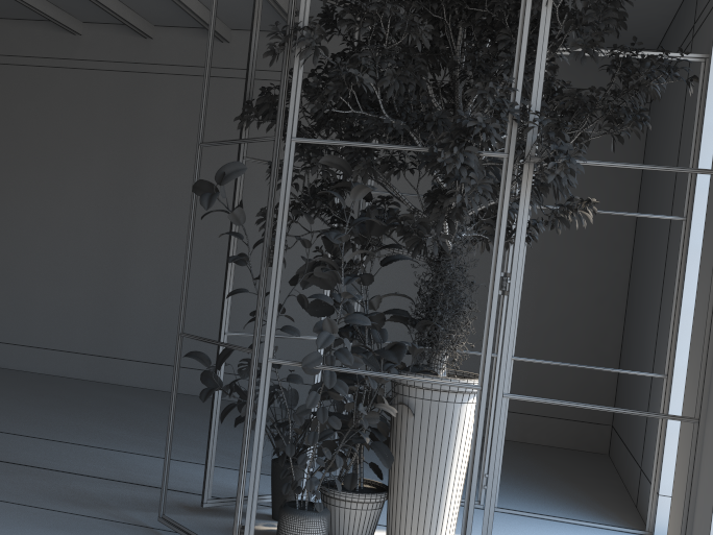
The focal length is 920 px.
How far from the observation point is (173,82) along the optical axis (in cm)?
1099

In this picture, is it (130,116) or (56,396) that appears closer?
(56,396)

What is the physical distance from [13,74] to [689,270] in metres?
8.50

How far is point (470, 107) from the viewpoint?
5.51 m

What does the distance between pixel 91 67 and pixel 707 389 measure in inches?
352

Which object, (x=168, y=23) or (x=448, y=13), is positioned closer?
(x=448, y=13)

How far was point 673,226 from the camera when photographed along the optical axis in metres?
7.32

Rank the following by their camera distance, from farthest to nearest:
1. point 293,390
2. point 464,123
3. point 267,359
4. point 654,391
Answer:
point 654,391, point 293,390, point 267,359, point 464,123

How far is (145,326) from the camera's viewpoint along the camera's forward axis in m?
11.0

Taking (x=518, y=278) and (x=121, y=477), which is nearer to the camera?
(x=518, y=278)

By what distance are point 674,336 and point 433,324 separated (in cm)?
222

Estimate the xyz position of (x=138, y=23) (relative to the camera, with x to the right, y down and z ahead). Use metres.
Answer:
(-2.51, -2.80, 10.61)

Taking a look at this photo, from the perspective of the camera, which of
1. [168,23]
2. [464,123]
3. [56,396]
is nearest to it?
[464,123]

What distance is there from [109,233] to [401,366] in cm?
681

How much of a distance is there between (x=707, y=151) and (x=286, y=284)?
533 cm

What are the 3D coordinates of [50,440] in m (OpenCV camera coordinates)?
(-2.51, 1.42, 7.41)

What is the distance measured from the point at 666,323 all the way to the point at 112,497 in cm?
424

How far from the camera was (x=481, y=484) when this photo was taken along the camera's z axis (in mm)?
6836

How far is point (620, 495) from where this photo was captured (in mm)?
7878

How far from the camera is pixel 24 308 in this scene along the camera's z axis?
11.3m

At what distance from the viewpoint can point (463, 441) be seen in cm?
528

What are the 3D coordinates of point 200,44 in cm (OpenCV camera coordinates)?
(-184, -263, 1094)

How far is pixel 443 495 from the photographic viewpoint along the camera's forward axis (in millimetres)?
5253
